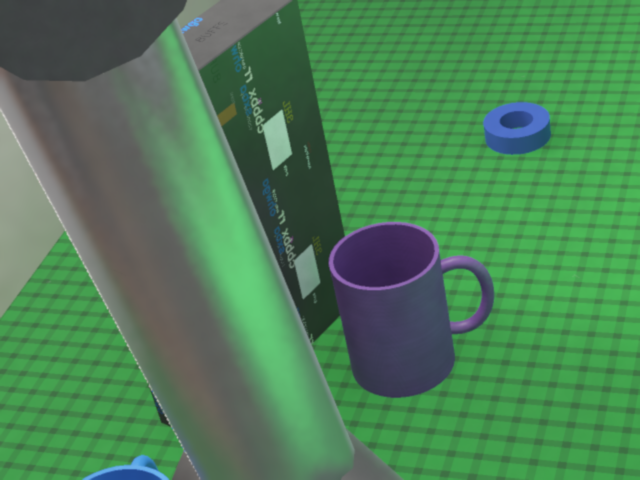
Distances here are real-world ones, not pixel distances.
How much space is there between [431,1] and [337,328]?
0.572m

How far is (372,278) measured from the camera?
104.2 centimetres

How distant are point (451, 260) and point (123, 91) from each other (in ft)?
1.701

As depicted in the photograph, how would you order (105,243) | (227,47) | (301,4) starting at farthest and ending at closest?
(301,4) > (227,47) > (105,243)

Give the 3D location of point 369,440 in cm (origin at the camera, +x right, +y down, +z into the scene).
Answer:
(3.7, 14.8, 98.3)

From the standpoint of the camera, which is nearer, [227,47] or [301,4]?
[227,47]

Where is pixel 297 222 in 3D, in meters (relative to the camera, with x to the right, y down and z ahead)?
(-0.017, -0.013, 1.023)

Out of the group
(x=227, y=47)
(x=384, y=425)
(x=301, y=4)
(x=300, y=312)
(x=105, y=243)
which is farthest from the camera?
(x=301, y=4)

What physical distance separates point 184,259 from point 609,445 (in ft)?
1.584

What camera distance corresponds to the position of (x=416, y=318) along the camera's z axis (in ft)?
3.191

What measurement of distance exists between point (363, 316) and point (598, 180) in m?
0.330

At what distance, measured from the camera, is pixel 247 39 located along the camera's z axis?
92.3 cm

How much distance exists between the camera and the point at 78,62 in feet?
1.539

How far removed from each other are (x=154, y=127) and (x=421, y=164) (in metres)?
0.764

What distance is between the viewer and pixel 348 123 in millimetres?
1349

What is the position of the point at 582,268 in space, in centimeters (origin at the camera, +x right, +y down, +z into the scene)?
(21.7, 2.4, 110.0)

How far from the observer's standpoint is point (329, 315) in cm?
109.1

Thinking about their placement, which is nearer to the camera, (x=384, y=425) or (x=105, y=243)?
(x=105, y=243)

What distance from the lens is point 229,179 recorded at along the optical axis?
56.3 centimetres

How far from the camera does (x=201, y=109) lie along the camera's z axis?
1.772 feet

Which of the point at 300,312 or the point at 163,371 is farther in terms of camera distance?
the point at 300,312

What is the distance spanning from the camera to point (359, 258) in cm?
102.6

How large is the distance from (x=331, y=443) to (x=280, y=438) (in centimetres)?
4.1
